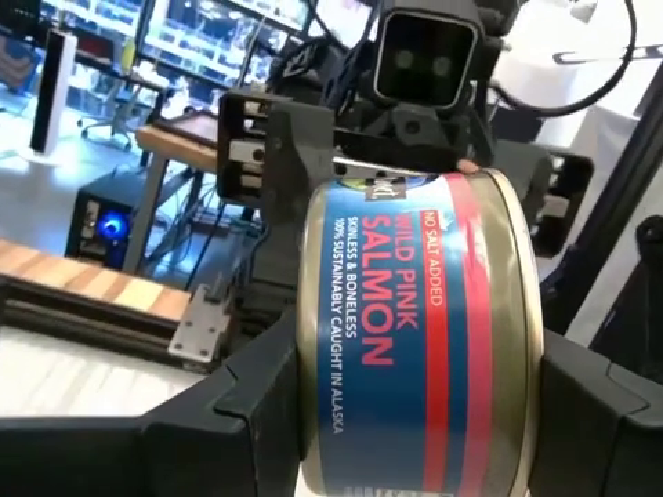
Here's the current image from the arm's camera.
Operator: Work out whether the spot at (636, 133) or the spot at (17, 26) is the more distant one.
Robot: the spot at (17, 26)
Operator: Depth order question: does the spot at (651, 164) come after the spot at (206, 258) going away from the camera?
Robot: no
Operator: Check if the spot at (602, 385) is closer to camera than the spot at (28, 167).
Robot: yes
Operator: Estimate how far the spot at (636, 133) lies from the spot at (17, 26) in the physical scene. I need it in feet.
Robot: approximately 13.0 feet
Operator: What is the Euclidean distance between the spot at (180, 94) and the spot at (651, 164)? I need it in feet.
Robot: approximately 11.9 feet
Operator: What's the depth of the spot at (180, 94) in this frame? I need it in feet.
Robot: approximately 11.7 feet
